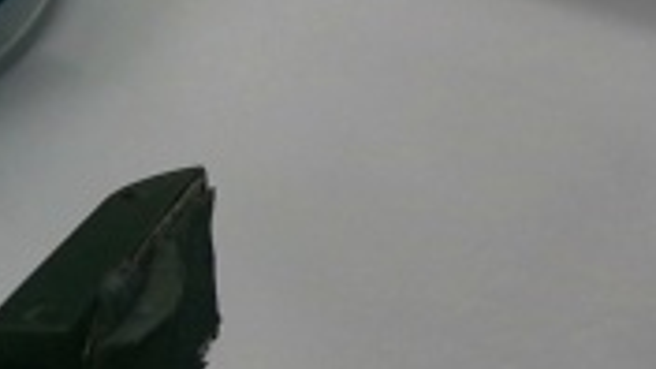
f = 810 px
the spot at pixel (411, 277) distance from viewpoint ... 20.7 centimetres
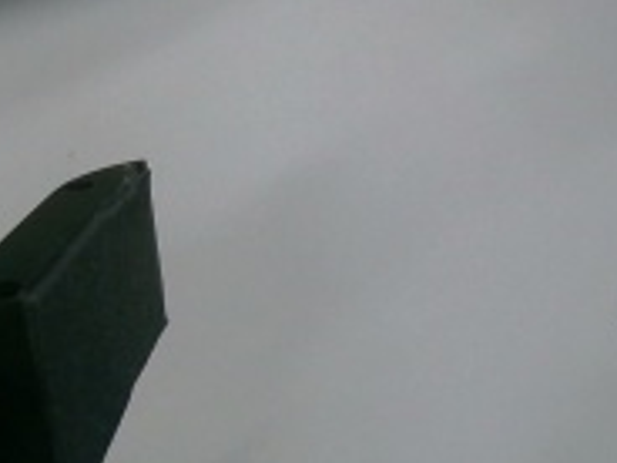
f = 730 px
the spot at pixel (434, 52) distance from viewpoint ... 25.8 centimetres
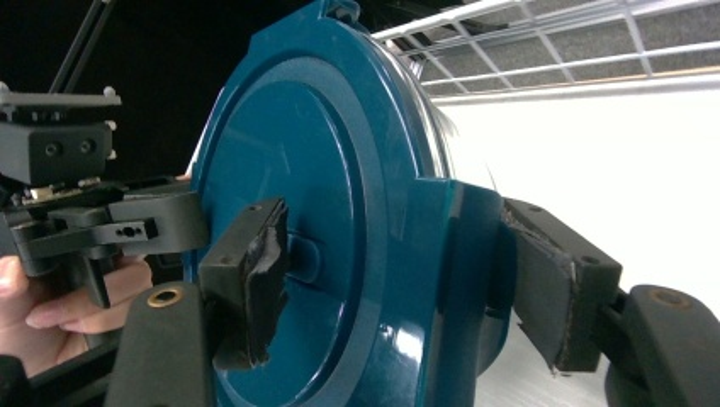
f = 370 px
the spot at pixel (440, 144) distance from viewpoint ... 8.2 centimetres
